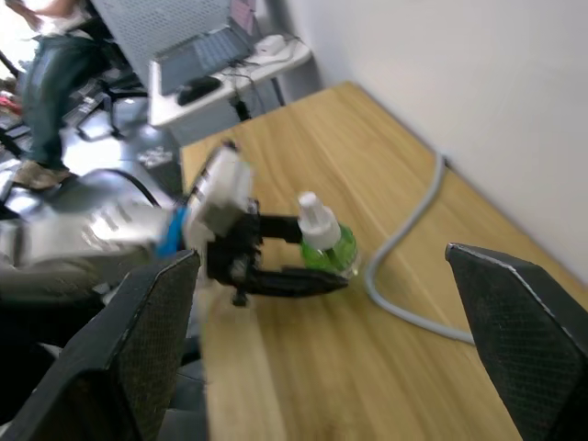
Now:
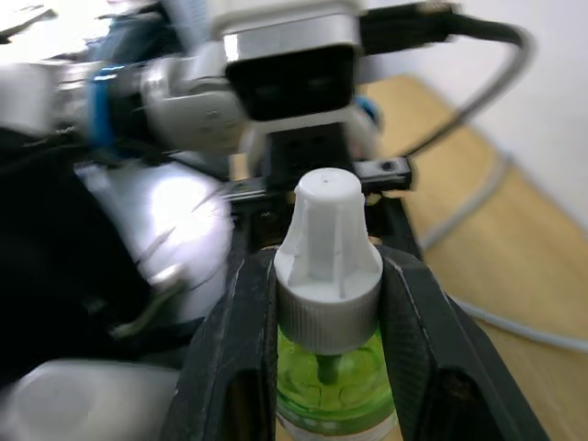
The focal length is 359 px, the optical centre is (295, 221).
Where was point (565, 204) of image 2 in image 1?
[498, 203]
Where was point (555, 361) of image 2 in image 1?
hidden
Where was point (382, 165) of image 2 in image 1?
moved
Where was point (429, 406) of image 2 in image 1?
on the gripper
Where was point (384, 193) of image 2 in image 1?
moved
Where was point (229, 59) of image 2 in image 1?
moved
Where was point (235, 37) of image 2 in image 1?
moved
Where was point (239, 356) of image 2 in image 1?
on the gripper
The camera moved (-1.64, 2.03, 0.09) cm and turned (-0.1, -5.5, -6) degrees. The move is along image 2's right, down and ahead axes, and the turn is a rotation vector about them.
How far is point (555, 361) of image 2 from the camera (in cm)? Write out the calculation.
Match in image 1: hidden, so can't triangulate
Depth by eye ≈ 22.7 cm
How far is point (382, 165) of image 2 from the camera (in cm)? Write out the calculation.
Match in image 1: it moved, so can't triangulate
Depth by eye ≈ 14.2 cm
